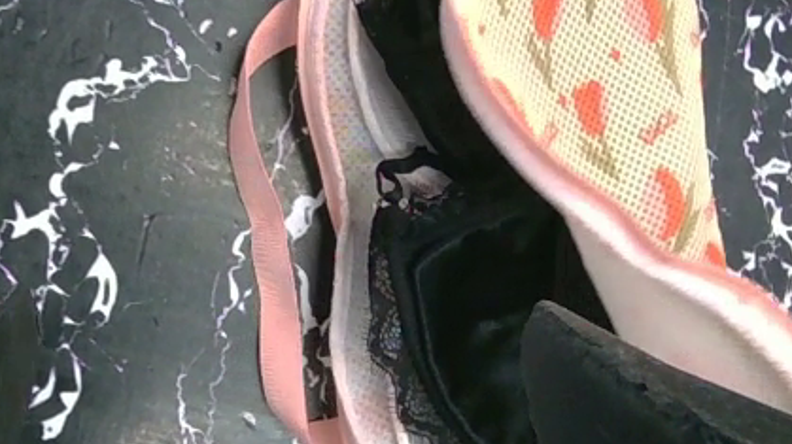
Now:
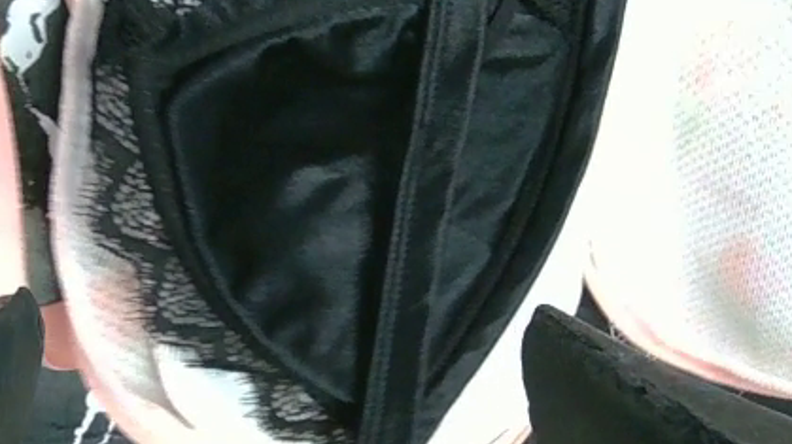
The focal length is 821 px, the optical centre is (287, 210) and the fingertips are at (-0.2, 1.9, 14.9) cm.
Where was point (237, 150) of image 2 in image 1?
[447, 304]
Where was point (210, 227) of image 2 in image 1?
[436, 354]
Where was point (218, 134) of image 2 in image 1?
[438, 292]
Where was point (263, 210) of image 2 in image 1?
[463, 346]
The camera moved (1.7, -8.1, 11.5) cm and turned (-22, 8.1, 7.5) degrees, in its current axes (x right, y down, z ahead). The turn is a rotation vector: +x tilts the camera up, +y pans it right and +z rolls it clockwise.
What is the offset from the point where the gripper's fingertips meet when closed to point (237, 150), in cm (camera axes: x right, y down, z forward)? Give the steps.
Match in image 1: (447, 304)
Lens distortion: small
Corrected for the turn = (447, 304) rotated by (22, -8.1, -7.5) degrees = (321, -30)
Disparity in y = -30 - 150 = -180 px
Pixels from centre = -30 - 210 = -240 px
Depth = (focal length × move down - pixels from centre × move ahead) / disparity = (821 × (-8.1) - (-240) × 11.5) / (-180) = (-6650.1 - (-2760)) / (-180) = -3890.1 / (-180) = 21.6 cm
Right of the camera = (x - centre x) × depth / focal length = (237 - 287) × 21.6 / 821 = -1.3 cm
Down from the camera = (y - centre y) × depth / focal length = (150 - 210) × 21.6 / 821 = -1.6 cm
Offset = (right, down, depth) - fingertips = (-1.3, -1.6, 21.6) - (-0.2, 1.9, 14.9) = (-1.1, -3.5, 6.7) cm
Between the fingers? no
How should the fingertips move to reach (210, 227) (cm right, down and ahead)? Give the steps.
Match in image 1: (436, 354)
Lens distortion: small
Corrected for the turn = (436, 354) rotated by (22, -8.1, -7.5) degrees = (315, 22)
Disparity in y = 22 - 227 = -205 px
Pixels from centre = 22 - 210 = -188 px
Depth = (focal length × move down - pixels from centre × move ahead) / disparity = (821 × (-8.1) - (-188) × 11.5) / (-205) = (-6650.1 - (-2162)) / (-205) = -4488.1 / (-205) = 21.9 cm
Right of the camera = (x - centre x) × depth / focal length = (210 - 287) × 21.9 / 821 = -2.1 cm
Down from the camera = (y - centre y) × depth / focal length = (227 - 210) × 21.9 / 821 = 0.5 cm
Offset = (right, down, depth) - fingertips = (-2.1, 0.5, 21.9) - (-0.2, 1.9, 14.9) = (-1.9, -1.4, 7.0) cm
Between the fingers? no
